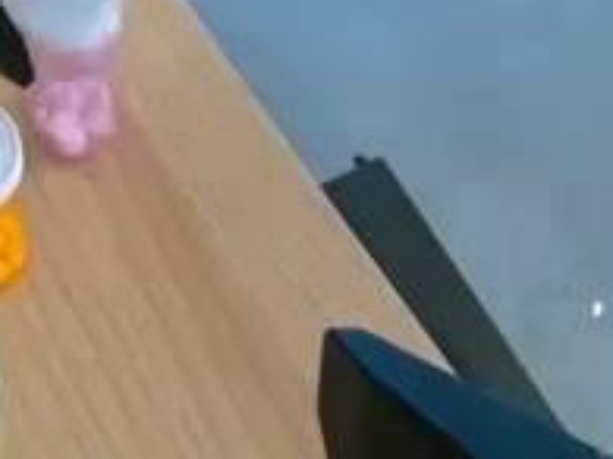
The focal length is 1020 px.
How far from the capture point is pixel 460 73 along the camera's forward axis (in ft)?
4.97

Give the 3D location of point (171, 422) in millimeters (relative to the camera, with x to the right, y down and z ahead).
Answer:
(-33, 47, 250)

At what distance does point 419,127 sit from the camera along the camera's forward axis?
1.47 meters

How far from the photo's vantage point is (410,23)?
5.033 ft

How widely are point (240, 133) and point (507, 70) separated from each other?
1.29 metres

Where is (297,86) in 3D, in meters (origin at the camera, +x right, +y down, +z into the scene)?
(-0.018, -0.201, 1.456)

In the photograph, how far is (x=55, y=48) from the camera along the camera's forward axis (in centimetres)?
24.6

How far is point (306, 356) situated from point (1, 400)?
77 mm

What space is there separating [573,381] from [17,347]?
1.19m

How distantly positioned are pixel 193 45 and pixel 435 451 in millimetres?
223

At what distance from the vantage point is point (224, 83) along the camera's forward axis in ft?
0.95

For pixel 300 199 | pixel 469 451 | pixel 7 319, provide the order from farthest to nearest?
pixel 300 199
pixel 7 319
pixel 469 451

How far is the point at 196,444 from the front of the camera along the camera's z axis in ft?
0.82

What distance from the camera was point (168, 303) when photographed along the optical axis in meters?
0.26

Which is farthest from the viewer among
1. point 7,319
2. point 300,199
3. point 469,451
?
point 300,199

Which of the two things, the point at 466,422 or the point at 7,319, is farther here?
the point at 7,319

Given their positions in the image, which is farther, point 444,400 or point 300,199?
point 300,199

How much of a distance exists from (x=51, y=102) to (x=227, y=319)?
0.07m

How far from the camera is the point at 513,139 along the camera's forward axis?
4.874 feet

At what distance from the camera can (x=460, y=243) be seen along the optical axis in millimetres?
1409

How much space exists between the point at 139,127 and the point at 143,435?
0.09 meters

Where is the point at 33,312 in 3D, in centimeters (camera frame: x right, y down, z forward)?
(-7.0, 2.2, 25.4)
